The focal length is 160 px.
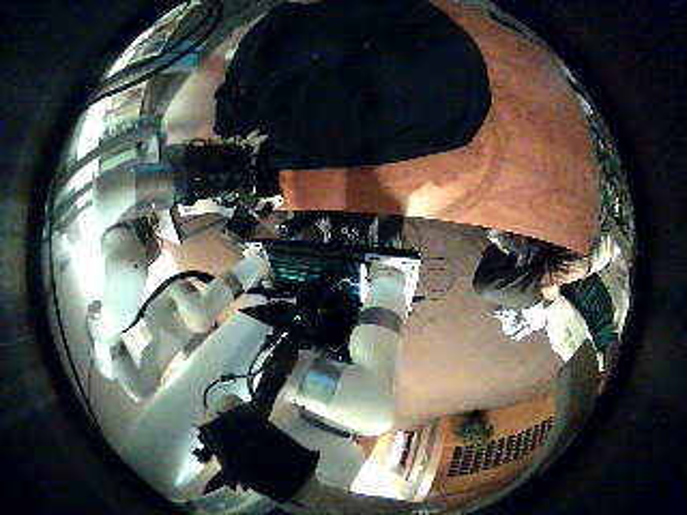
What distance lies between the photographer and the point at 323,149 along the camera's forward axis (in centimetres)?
25.3

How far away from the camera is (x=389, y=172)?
0.244m

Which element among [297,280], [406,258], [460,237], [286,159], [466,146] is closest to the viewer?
[466,146]

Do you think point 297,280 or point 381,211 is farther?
point 297,280

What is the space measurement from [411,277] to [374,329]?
17.5cm

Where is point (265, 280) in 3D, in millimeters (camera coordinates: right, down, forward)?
(-278, 102, 583)

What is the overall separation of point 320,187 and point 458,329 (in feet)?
5.425

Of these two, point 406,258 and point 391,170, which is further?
point 406,258

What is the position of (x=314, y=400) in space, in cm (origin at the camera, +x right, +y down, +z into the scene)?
(-2.9, 18.4, 15.7)

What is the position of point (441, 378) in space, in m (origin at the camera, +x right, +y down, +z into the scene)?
(1.395, 1.697, 1.586)

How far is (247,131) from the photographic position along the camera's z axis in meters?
0.267

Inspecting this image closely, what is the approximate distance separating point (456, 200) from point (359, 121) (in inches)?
7.91

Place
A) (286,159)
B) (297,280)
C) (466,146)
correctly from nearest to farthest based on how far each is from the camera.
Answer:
(466,146)
(286,159)
(297,280)

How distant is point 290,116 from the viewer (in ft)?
0.757

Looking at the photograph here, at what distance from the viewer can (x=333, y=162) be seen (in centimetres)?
26.1

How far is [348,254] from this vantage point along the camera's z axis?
41.4cm

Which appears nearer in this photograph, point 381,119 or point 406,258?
point 381,119

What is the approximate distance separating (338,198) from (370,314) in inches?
8.85

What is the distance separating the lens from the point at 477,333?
1.112m

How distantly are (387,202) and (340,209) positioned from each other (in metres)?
0.091

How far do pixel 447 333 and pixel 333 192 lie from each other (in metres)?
1.657

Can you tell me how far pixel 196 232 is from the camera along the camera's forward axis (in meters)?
0.959

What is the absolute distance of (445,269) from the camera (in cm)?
102.2
